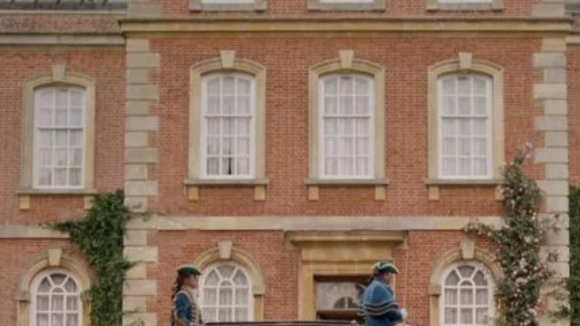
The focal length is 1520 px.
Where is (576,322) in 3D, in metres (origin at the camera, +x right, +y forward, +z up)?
(4.85, 25.55, -2.70)

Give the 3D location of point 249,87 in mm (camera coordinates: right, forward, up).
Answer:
(-684, 25626, 1280)

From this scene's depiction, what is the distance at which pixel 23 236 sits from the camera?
26578 mm

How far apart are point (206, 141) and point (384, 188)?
310 centimetres

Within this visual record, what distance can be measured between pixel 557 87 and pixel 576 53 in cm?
169

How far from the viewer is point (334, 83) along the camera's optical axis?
84.0ft

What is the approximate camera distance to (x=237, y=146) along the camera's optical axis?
25.5 meters

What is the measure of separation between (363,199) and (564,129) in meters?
3.60

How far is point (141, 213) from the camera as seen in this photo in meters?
25.3

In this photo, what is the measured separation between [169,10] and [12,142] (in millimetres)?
3809

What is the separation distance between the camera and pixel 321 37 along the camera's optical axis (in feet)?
84.1

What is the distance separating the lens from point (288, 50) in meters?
25.7

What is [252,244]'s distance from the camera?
83.0ft

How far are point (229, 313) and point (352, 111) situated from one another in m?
3.95

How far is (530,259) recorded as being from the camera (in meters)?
24.8

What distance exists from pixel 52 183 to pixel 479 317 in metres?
7.85

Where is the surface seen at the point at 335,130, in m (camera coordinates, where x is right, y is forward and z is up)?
(0.77, 25.50, 0.55)

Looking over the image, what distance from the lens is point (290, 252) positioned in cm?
2523
